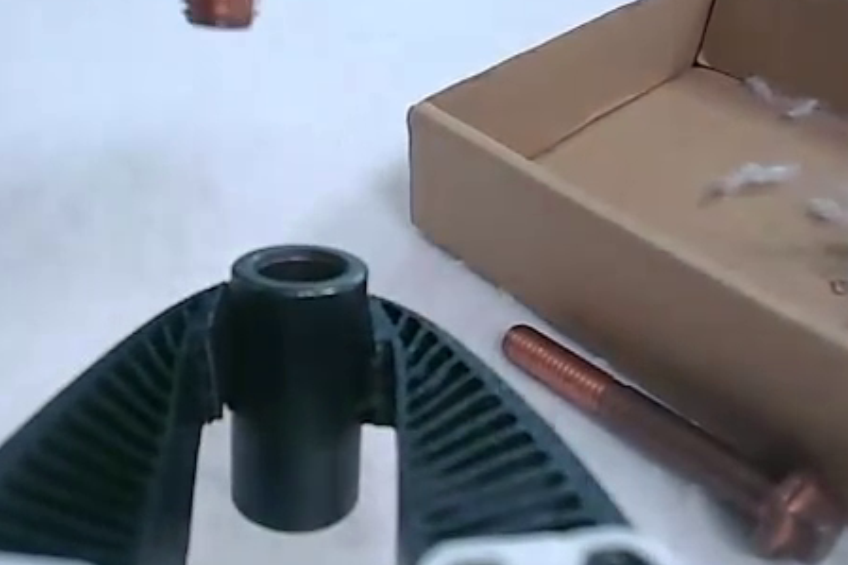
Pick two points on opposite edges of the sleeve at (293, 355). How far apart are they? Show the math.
Physical span ≈ 4.3 cm
Edges: (293, 246), (293, 531)
Apparent span = 531 − 246 = 285 px
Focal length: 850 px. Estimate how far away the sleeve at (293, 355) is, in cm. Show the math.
Distance = focal length × physical span ÷ apparent span = 850 × 4.3 ÷ 285 = 12.8 cm
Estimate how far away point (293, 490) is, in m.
0.127
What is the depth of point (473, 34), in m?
0.398
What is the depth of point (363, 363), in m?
0.126
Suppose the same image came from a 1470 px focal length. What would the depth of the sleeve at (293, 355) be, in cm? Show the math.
Distance = focal length × physical span ÷ apparent span = 1470 × 4.3 ÷ 285 = 22.2 cm
